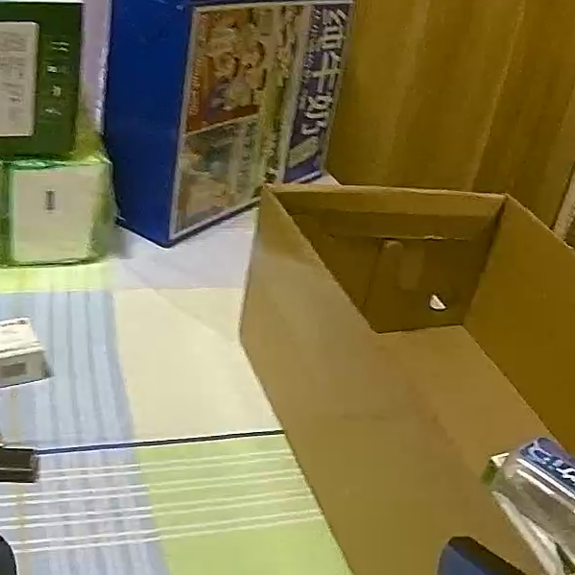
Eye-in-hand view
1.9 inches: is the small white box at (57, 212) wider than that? yes
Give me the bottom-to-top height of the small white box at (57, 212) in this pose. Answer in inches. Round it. 3 inches
